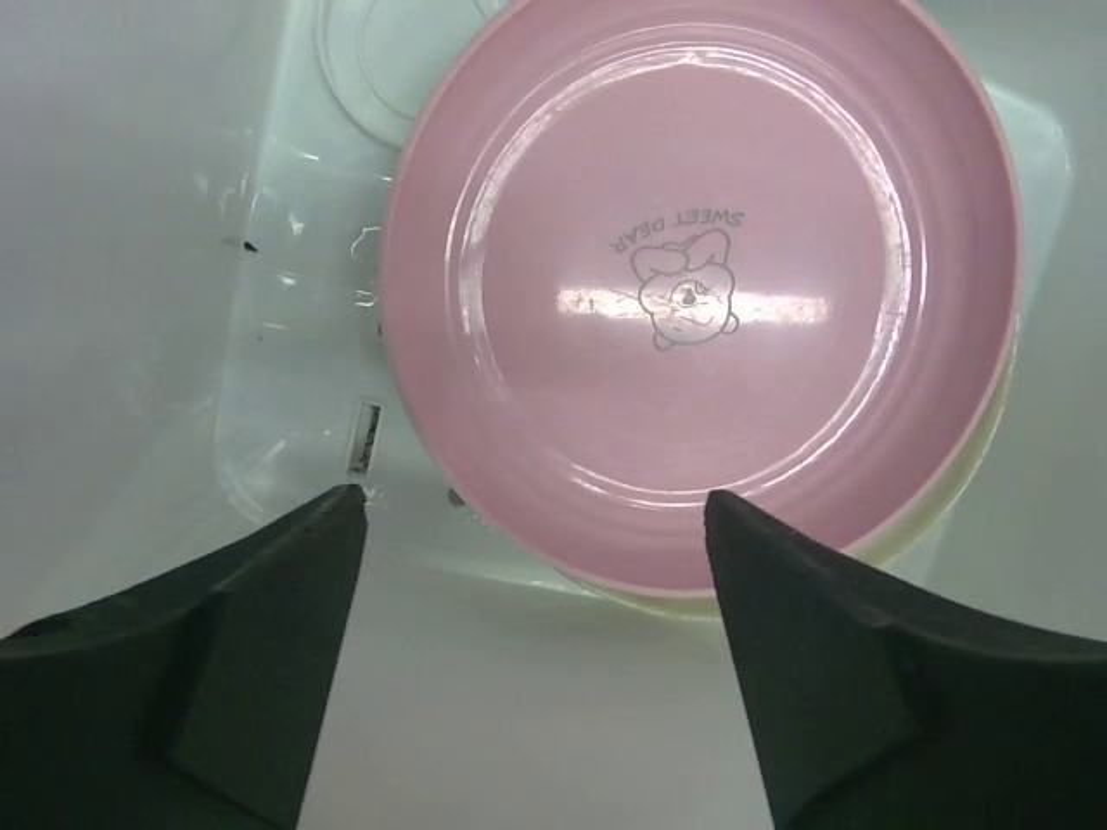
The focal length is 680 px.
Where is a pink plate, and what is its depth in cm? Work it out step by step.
Location: (701, 237)
Edge pixels: (383, 298), (1016, 298)
Apparent size = 1016 - 383 = 633 px
Real size ≈ 19.9 cm
Depth = focal length · real size / apparent size = 680 · 19.9 / 633 = 21.4 cm
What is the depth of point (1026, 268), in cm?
27.1
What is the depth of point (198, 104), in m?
0.18
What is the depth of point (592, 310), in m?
0.23
